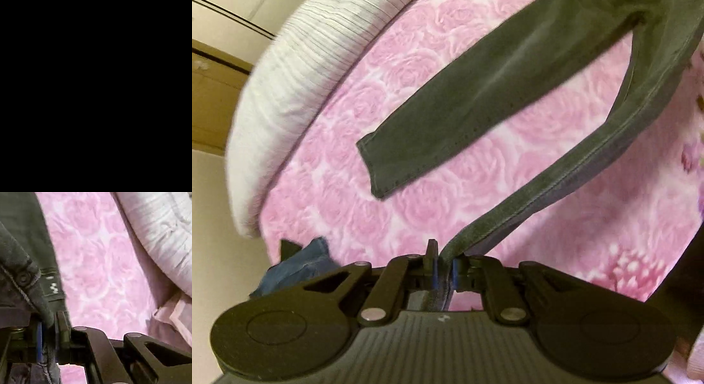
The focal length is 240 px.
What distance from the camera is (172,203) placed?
68.7 centimetres

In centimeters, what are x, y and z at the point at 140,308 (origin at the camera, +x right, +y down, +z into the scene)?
(11.7, 5.4, 63.1)

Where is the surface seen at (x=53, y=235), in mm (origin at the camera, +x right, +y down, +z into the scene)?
(-78, -99, 451)

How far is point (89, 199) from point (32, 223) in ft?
0.660

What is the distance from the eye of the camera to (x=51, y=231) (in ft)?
1.465

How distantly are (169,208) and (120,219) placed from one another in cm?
16.6

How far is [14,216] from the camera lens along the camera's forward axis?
0.386 metres

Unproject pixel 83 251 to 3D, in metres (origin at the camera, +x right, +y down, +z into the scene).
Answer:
(-0.026, -0.075, 0.504)

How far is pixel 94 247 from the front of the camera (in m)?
0.534

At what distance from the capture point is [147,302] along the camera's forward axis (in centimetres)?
66.0

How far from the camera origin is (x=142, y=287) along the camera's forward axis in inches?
25.76

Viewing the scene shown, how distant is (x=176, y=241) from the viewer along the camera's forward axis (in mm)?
658

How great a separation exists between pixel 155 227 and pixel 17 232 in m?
0.397

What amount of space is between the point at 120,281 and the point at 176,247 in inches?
8.10

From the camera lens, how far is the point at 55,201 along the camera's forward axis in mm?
473

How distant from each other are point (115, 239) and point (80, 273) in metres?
0.168

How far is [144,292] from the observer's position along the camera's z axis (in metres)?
0.657

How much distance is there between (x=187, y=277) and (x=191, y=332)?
148 millimetres
